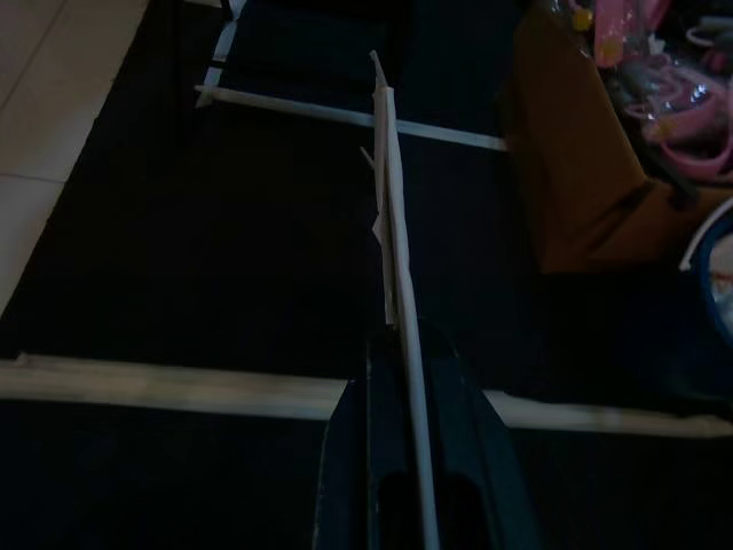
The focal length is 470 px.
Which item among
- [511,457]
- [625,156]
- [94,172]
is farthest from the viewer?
[94,172]

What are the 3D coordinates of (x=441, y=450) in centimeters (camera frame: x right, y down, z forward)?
(1.0, 2.5, 6.5)

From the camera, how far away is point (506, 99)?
985 millimetres

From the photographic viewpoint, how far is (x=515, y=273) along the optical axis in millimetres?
851

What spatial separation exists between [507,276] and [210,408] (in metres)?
0.55

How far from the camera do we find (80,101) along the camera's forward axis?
3.072 ft

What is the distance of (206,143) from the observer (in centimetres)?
91.1

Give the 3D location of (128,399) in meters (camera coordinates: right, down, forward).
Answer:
(-0.348, 0.185, 0.670)

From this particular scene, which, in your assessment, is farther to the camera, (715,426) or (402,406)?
(715,426)

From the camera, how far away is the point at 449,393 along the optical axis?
0.07 m

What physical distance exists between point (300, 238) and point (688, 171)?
0.60 m

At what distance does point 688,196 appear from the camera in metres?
0.60

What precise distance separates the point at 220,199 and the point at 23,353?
0.39 metres

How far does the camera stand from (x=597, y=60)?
694 millimetres

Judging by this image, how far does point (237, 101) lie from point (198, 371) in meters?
0.58

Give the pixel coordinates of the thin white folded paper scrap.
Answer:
(389, 219)

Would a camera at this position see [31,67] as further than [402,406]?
Yes

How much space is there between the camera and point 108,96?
94.4 centimetres
